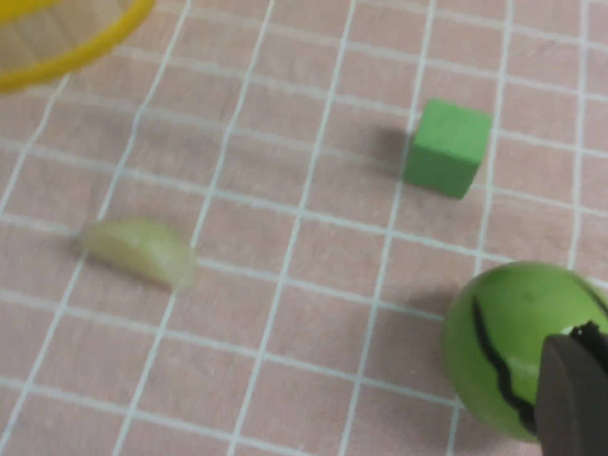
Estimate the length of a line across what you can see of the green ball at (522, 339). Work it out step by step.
True size ≈ 7.0 cm
Endpoints: (463, 402), (581, 278)
Size in pixels = √((581 - 463)² + (402 - 278)²) = 171 px
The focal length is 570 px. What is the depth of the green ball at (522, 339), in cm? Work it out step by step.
Depth = focal length · true size / size in pixels = 570 · 7.0 / 171 = 23.3 cm
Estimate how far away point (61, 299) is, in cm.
28.2
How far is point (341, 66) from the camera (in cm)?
35.0
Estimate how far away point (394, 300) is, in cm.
29.4
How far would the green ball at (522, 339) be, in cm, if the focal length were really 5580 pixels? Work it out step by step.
Depth = focal length · true size / size in pixels = 5580 · 7.0 / 171 = 228.4 cm
